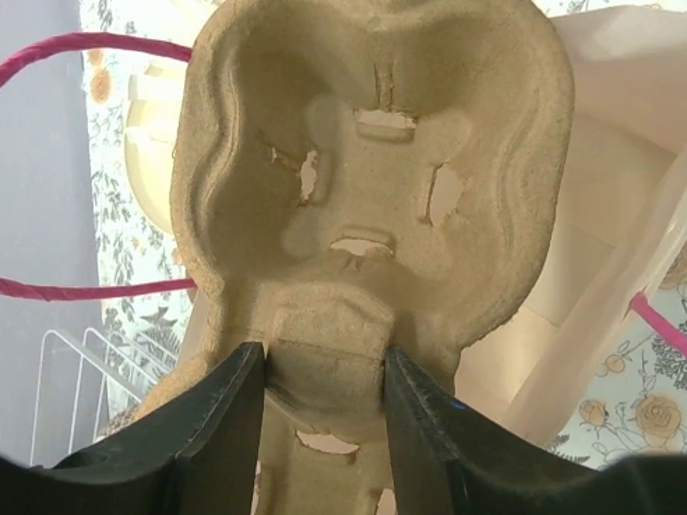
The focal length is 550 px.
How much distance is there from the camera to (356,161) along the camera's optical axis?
18.9cm

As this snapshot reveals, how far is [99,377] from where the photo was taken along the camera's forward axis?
2.176 ft

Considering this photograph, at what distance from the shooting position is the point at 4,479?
0.112 ft

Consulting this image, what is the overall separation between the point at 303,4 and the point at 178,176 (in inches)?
2.34

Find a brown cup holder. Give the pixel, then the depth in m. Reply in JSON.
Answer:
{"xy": [369, 161], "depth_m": 0.188}

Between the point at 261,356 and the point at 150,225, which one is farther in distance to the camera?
the point at 150,225

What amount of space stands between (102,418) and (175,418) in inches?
25.43

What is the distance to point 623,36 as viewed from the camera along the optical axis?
14.5 centimetres

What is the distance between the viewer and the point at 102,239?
0.65m

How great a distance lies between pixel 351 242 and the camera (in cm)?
18.6

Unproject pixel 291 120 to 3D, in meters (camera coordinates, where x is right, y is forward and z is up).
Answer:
(-0.017, 0.179, 0.044)

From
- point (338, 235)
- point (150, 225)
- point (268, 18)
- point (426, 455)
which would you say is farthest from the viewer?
point (150, 225)

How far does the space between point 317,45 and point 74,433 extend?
0.62 metres

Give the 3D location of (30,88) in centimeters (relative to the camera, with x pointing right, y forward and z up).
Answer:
(-35.8, 62.3, 19.3)

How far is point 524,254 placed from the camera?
0.454 feet

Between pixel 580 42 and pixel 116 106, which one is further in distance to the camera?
pixel 116 106

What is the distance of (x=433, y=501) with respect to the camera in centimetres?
7.5

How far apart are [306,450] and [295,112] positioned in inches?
4.22
